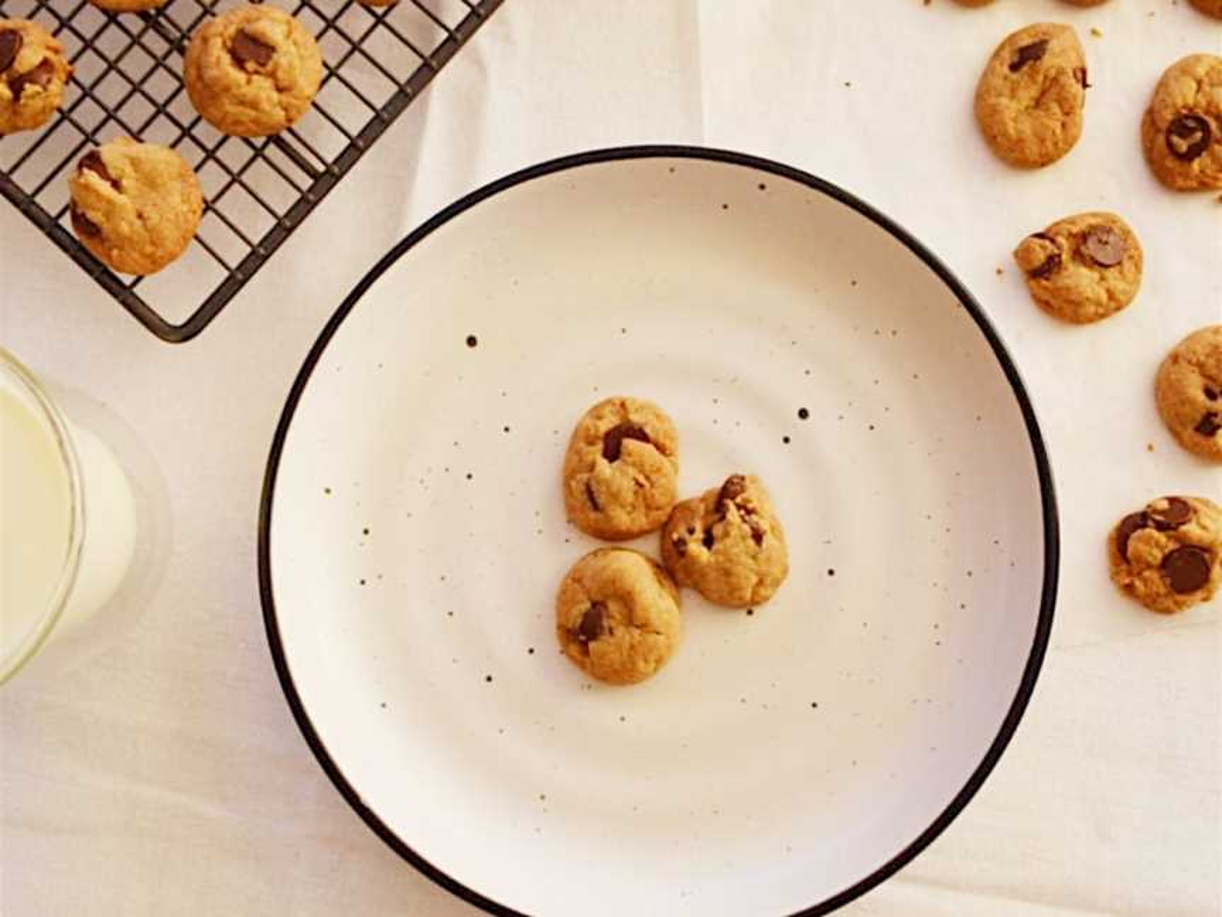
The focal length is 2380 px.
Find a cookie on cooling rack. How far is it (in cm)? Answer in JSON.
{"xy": [135, 204], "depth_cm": 59.8}
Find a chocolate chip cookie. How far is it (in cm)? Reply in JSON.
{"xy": [1033, 95], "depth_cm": 62.9}
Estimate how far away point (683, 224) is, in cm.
61.9
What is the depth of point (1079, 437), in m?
0.629
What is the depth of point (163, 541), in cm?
63.2
